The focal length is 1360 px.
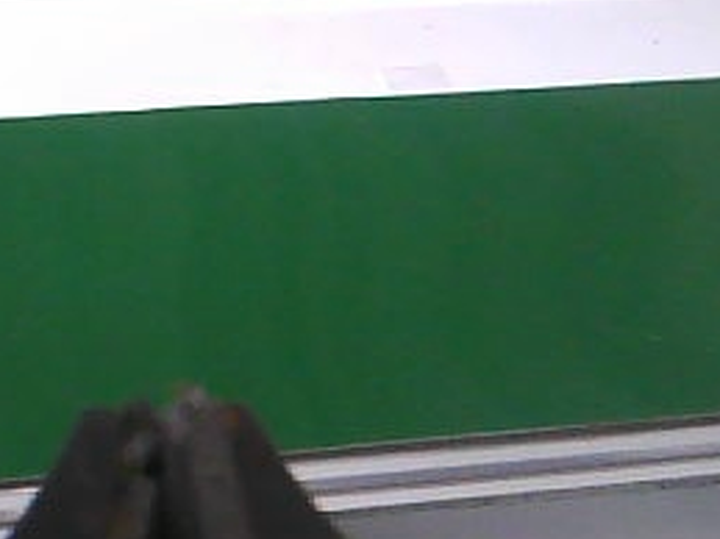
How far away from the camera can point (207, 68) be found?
586 mm

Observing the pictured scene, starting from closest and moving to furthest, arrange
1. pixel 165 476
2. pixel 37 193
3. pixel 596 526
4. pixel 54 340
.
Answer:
1. pixel 165 476
2. pixel 54 340
3. pixel 37 193
4. pixel 596 526

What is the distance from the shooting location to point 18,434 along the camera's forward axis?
329 millimetres

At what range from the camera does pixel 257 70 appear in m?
0.590

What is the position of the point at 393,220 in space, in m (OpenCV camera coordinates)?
(0.010, -0.015, 0.415)

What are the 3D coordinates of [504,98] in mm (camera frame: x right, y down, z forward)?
(49, -59, 476)

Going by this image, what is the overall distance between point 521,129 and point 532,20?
0.674ft

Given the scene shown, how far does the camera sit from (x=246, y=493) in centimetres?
10.0

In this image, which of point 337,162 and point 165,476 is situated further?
point 337,162

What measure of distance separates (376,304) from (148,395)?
7.4 centimetres

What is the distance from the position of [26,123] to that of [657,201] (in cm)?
19.9

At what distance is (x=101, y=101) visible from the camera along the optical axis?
55.5 centimetres

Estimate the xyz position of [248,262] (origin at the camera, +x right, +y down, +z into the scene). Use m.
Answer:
(-0.032, -0.002, 0.391)

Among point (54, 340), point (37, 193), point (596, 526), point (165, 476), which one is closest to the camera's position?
point (165, 476)

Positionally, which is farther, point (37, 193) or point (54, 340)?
point (37, 193)

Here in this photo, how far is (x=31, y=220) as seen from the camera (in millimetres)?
390

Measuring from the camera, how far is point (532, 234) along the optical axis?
420 mm

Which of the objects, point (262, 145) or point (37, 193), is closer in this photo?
point (37, 193)

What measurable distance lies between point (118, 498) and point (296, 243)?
303 millimetres

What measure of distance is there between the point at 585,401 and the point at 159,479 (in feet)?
0.888

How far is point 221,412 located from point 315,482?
23.3cm

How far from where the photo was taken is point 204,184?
41.6 cm

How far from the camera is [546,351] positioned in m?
0.382
